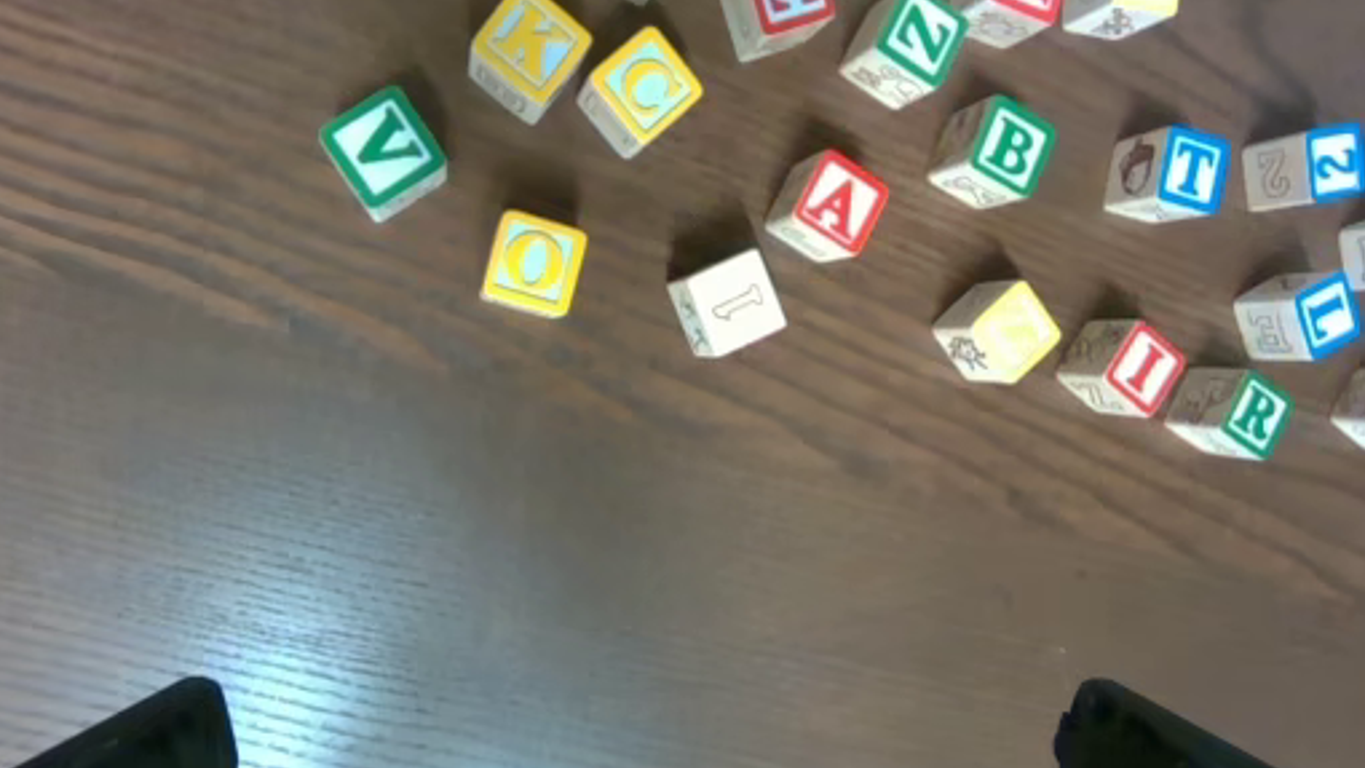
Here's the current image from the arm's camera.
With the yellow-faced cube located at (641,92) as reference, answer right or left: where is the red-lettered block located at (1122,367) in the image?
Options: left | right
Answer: right
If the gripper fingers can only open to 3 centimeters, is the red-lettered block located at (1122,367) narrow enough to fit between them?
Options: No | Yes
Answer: No
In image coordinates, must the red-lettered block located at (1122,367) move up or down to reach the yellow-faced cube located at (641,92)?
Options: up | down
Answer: up
